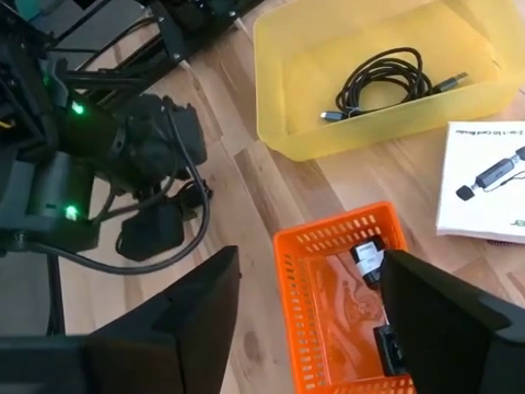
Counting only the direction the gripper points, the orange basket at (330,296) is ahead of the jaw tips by 19.1 centimetres.
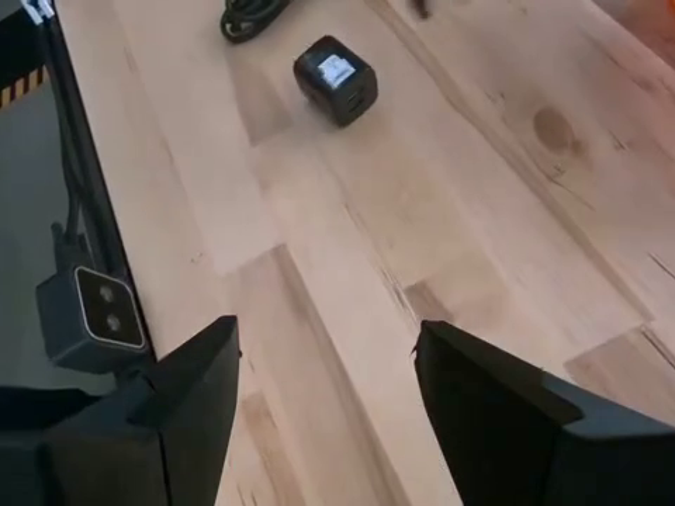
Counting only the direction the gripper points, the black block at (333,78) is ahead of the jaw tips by 16.7 centimetres.
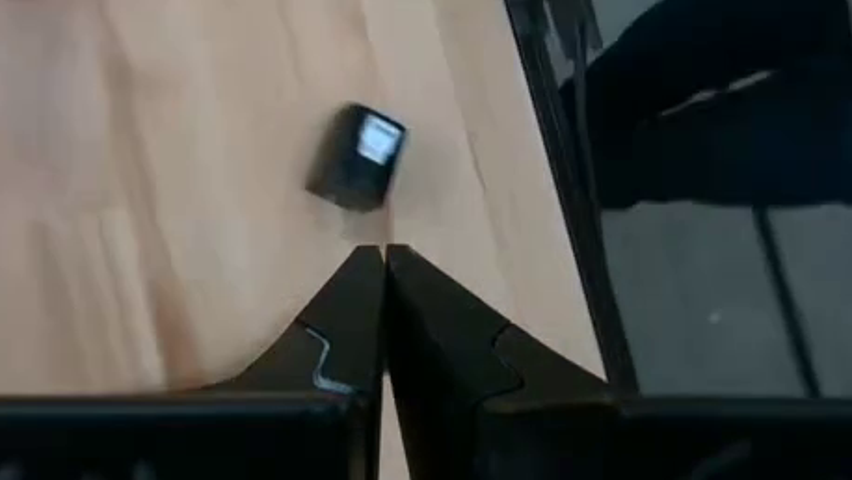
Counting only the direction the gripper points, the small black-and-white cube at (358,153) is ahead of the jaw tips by 15.8 centimetres.
